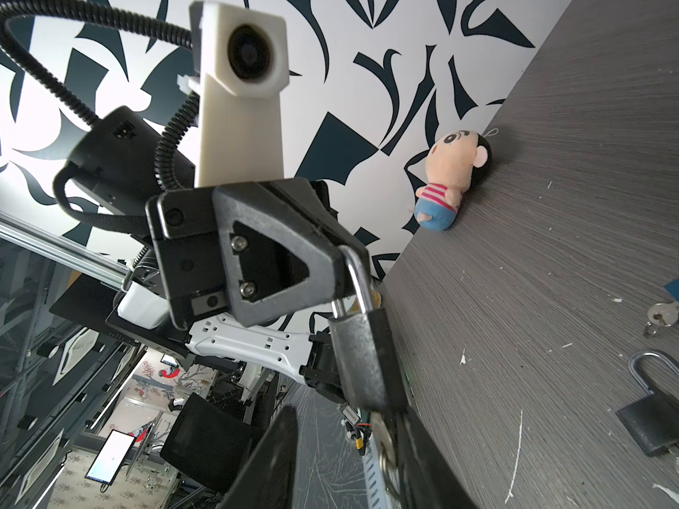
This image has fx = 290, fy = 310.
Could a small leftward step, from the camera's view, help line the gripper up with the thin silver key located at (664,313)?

No.

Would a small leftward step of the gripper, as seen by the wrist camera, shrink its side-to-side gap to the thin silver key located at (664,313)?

No.

